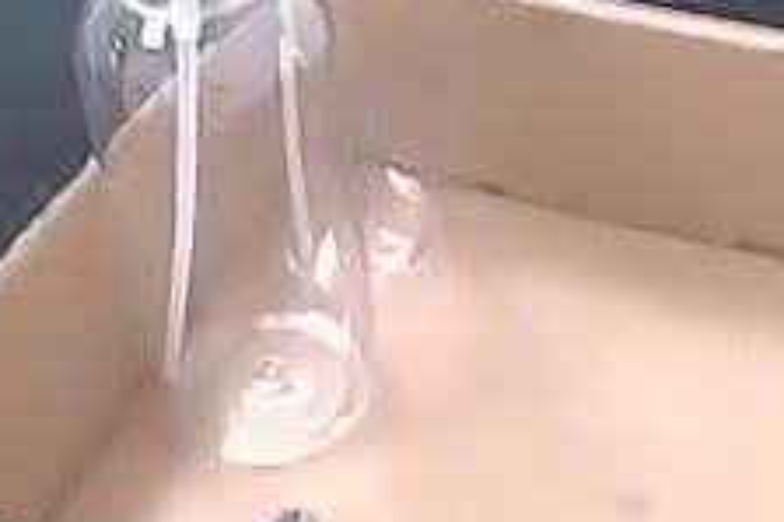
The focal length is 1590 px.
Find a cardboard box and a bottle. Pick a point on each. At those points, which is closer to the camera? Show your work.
Cardboard box: at (705, 324), depth: about 29.5 cm
Bottle: at (208, 61), depth: about 23.8 cm
Compare the depths: 23.8 < 29.5
Answer: bottle
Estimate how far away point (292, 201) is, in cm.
27.1
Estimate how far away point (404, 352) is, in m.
0.30
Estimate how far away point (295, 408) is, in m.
0.28
